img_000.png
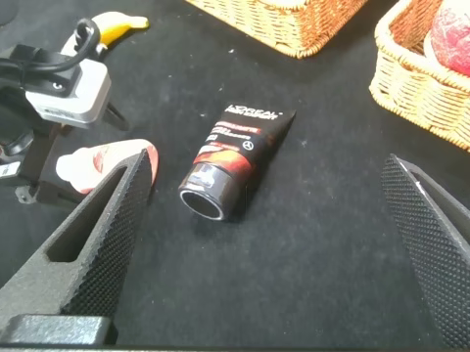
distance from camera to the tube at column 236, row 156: 271 mm
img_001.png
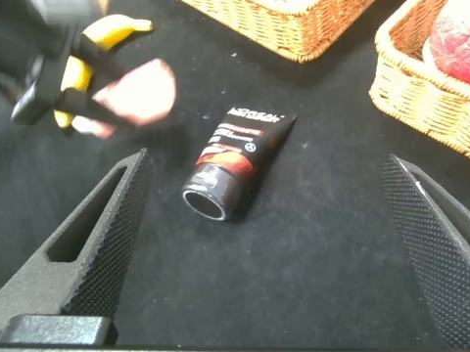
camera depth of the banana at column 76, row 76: 418 mm
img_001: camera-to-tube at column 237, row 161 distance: 274 mm
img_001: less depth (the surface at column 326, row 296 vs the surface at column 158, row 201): The surface at column 326, row 296
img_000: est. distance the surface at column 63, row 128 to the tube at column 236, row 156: 262 mm
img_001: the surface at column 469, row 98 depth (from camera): 206 mm
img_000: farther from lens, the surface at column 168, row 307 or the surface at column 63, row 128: The surface at column 63, row 128
